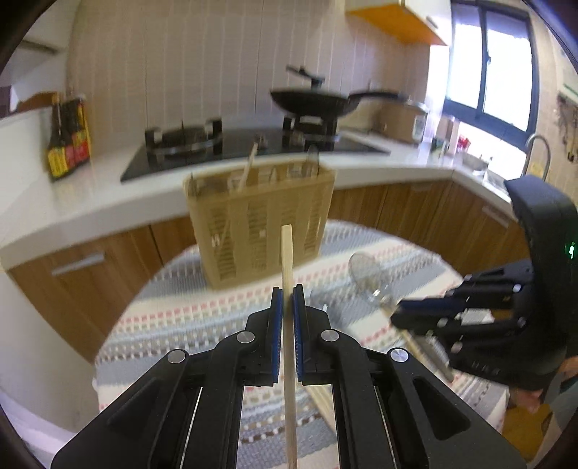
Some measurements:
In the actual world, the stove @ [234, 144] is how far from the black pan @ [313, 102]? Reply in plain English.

Estimated: 26.4 cm.

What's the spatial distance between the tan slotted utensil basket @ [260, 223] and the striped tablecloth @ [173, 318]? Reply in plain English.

It comes to 17.0 cm.

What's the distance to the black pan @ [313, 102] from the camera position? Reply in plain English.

56.2 cm from the camera.

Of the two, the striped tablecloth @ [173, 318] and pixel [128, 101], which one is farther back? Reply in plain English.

That would be pixel [128, 101].

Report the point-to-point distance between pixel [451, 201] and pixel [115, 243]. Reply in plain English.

Somewhere around 112.6 cm.

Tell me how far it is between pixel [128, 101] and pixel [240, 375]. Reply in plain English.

94.0 cm

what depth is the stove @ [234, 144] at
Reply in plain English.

52.4 cm from the camera.

